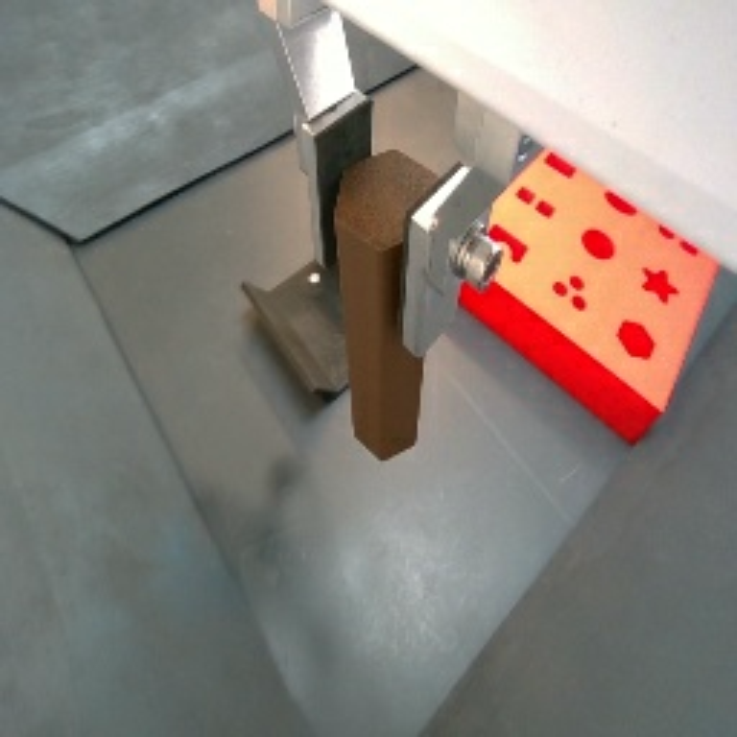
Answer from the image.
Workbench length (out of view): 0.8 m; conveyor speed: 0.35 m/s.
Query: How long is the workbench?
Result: 0.8 m
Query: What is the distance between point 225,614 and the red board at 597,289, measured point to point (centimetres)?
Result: 40.6 centimetres
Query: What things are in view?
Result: A gripper holding a brown six-sided peg, a red and orange block with shaped cut-outs, a dark angled bracket and grey panels are in view.
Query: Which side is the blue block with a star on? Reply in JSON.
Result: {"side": "right", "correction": "the block with a star is red and orange, not blue"}
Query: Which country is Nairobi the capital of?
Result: Kenya
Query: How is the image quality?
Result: Well lit but slightly soft
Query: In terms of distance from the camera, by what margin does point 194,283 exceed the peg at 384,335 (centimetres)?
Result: 34.4 centimetres
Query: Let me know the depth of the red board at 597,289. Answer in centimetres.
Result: 44.7 centimetres
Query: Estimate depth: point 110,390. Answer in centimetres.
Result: 39.2 centimetres
